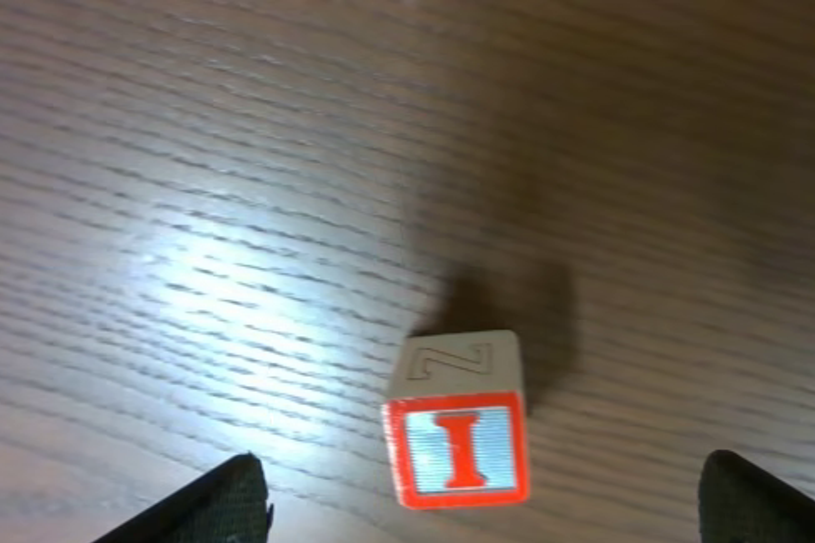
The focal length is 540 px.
Query: I'd like to know the width of the block near <455, 432>. Answer in m.
Result: 0.030m
Query: Tell me the distance from the camera to the block near <455, 432>. Answer in m.
Result: 0.117m
